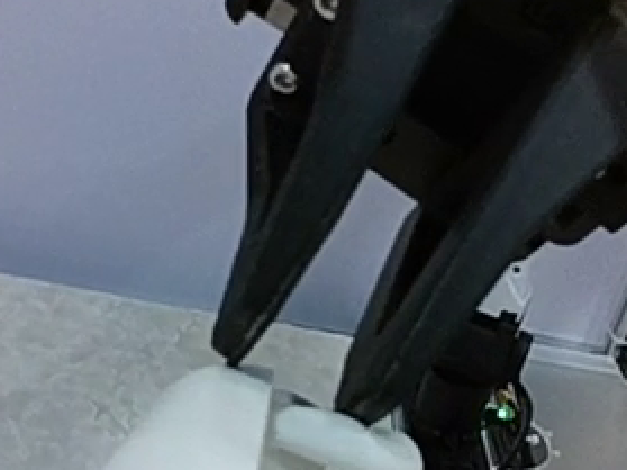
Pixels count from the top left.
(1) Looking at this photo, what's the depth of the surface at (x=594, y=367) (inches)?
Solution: 32.8
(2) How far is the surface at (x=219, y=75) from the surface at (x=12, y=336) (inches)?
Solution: 12.9
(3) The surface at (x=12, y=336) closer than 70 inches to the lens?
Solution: Yes
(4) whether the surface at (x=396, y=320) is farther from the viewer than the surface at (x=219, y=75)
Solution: No
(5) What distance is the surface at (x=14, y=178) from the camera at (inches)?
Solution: 31.4
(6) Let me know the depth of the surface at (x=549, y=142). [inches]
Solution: 4.3
